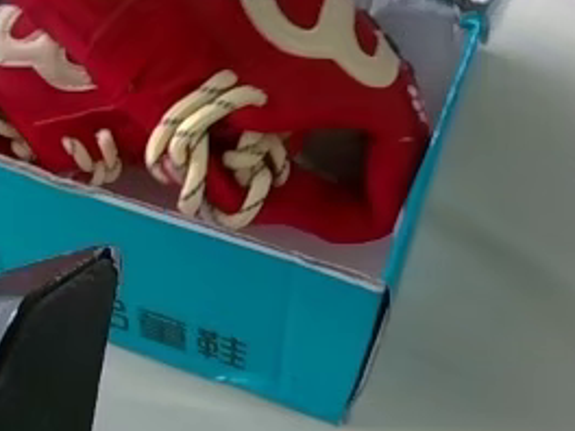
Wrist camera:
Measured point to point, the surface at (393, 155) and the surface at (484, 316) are 0.070m apart.
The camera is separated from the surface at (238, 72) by 0.277m.
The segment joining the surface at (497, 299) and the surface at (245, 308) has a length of 0.115m.
